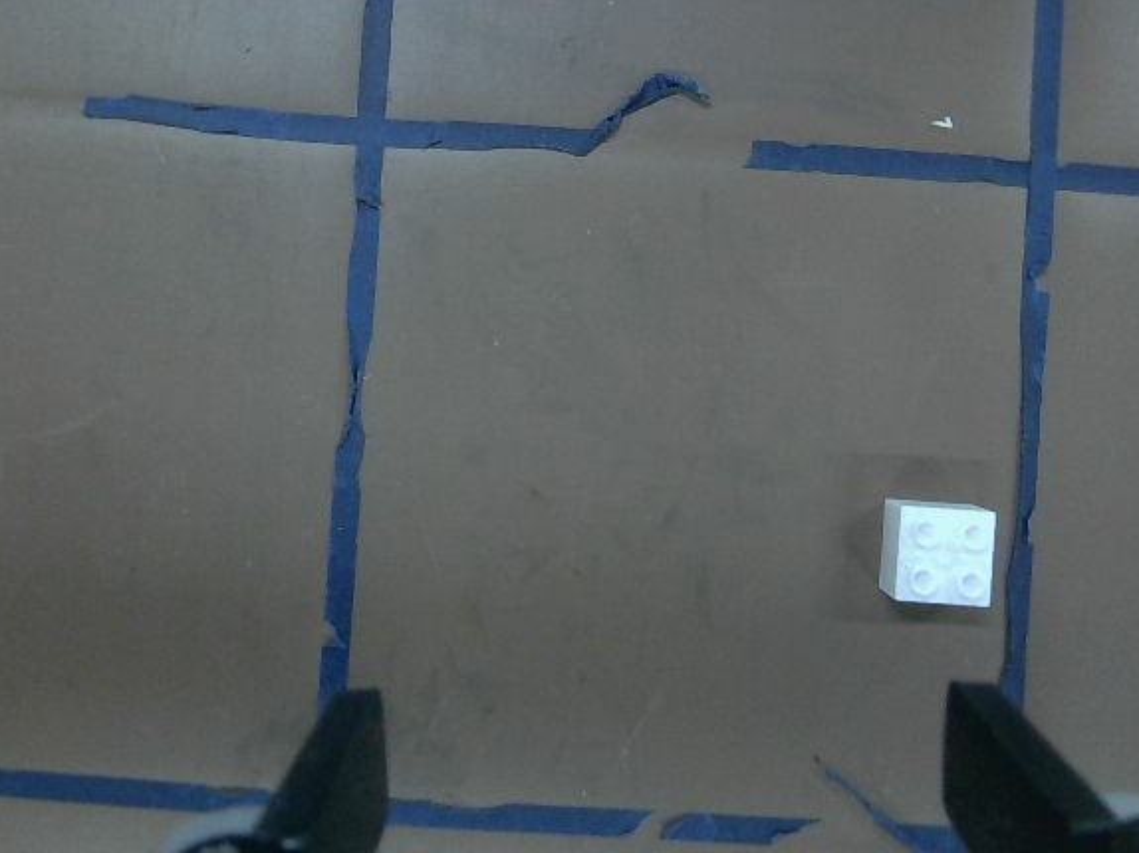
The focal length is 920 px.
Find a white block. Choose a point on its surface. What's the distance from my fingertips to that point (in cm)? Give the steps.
Where the fingertips would meet: pixel (659, 709), depth ≈ 16.0 cm
White block: pixel (937, 544), depth ≈ 30.4 cm
Forward = object depth − fingertip depth = 30.4 − 16.0 = 14.4 cm
Right of the fingertips ≈ 10.2 cm
Down from the fingertips ≈ -0.2 cm
Straight-line distance = √(forward² + right² + down²) = √(14.4² + 10.2² + (-0.2)²) = 17.6 cm
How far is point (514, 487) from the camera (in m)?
0.324
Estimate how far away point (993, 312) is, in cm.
32.5
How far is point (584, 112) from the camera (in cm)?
32.6
